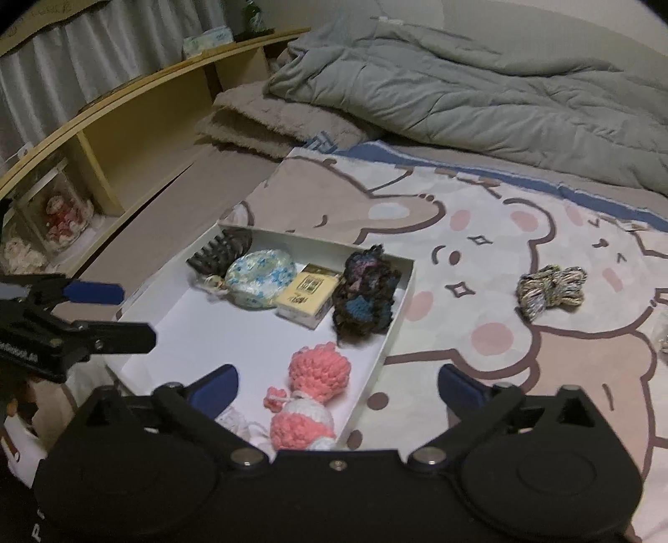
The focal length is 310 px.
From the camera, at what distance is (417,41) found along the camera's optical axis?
2.255 feet

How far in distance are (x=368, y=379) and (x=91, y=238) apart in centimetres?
74.5

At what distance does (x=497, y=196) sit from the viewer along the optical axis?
0.45 metres

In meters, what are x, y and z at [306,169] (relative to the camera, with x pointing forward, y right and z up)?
(0.577, -0.068, 0.236)

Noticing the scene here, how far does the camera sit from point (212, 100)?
988mm

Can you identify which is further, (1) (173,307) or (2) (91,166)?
(2) (91,166)

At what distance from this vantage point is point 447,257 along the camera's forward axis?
39.4cm

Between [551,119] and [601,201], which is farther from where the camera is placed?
[551,119]

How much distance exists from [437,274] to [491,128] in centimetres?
44.3

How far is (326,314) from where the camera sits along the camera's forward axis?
36.2 cm

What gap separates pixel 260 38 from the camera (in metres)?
0.79

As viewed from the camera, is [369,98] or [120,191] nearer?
[369,98]

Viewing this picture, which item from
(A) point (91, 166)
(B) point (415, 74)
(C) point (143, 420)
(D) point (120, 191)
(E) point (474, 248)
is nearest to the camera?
(C) point (143, 420)

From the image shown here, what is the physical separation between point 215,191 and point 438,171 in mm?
485

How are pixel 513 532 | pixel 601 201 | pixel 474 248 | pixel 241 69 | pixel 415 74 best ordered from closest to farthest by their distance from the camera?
1. pixel 513 532
2. pixel 474 248
3. pixel 601 201
4. pixel 415 74
5. pixel 241 69

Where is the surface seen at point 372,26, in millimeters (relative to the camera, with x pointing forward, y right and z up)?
(704, 98, 820)

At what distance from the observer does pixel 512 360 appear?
11.05 inches

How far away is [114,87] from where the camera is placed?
0.65 metres

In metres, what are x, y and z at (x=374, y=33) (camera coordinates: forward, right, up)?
(0.702, 0.100, 0.778)

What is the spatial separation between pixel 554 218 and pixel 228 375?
502 millimetres

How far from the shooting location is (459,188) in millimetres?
479

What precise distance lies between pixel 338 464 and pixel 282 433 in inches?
8.03

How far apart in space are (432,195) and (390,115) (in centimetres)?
28.5
